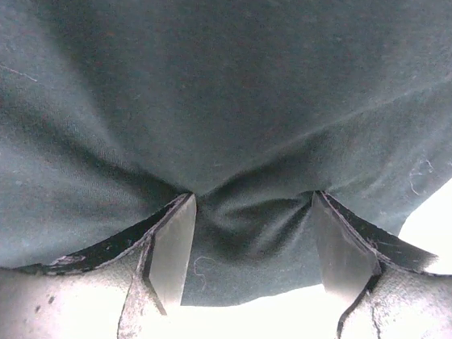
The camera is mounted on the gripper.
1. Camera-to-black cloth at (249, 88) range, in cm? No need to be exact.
The black cloth at (249, 88) lies at roughly 11 cm from the camera.
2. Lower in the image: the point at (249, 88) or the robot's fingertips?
In the image, the robot's fingertips appear lower than the point at (249, 88).
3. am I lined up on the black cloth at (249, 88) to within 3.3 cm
no
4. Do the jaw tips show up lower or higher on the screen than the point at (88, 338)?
In the camera image, the jaw tips appear higher than the point at (88, 338).
